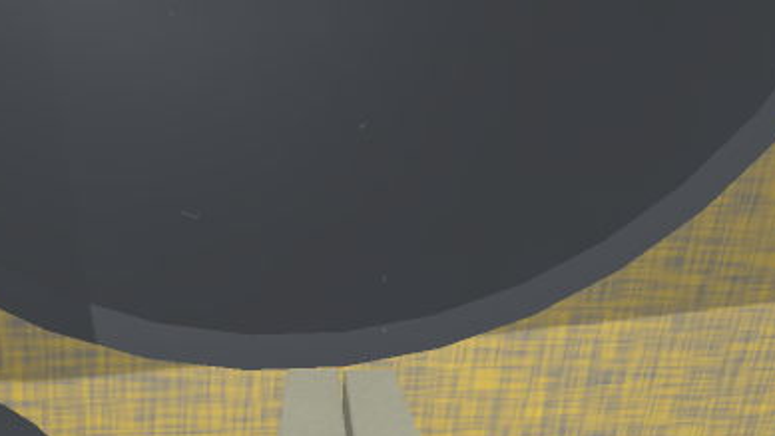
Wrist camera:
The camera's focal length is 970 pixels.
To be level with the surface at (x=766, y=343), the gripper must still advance 3 inches.
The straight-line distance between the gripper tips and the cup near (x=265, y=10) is 2 inches.
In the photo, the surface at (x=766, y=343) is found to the right of the gripper.
